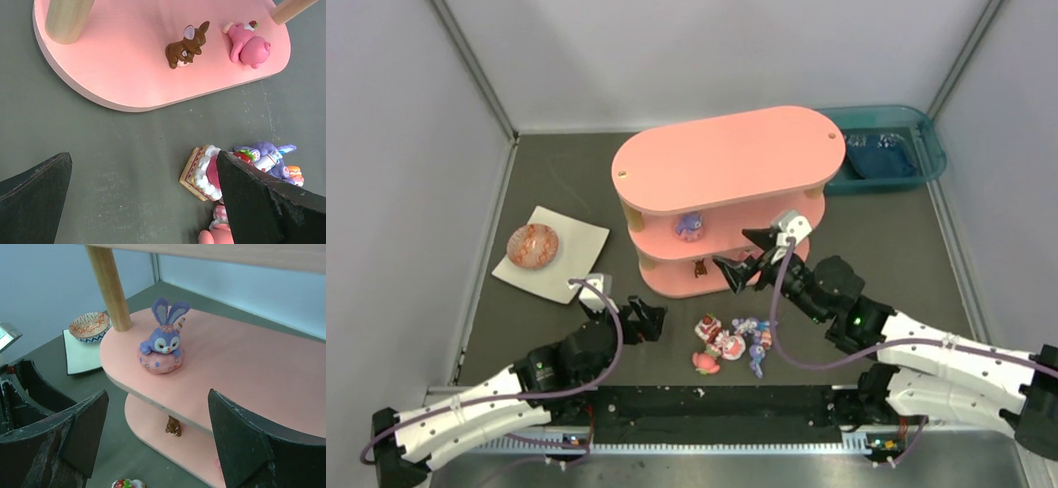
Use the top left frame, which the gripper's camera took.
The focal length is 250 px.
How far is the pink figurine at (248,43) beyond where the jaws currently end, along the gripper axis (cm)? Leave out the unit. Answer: 19.8
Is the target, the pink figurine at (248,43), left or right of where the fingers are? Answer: right
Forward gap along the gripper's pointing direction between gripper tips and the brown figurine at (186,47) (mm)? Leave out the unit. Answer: 139
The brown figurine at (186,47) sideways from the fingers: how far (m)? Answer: 0.043 to the right
